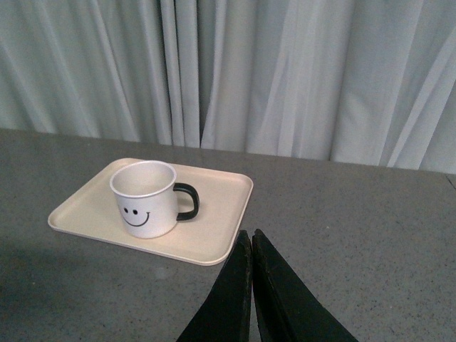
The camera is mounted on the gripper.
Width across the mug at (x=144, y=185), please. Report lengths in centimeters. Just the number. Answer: 10.3
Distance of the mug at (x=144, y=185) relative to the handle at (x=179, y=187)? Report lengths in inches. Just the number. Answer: 3.3
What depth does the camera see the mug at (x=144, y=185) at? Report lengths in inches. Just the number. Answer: 18.2
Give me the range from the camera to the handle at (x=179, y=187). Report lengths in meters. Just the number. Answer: 0.408
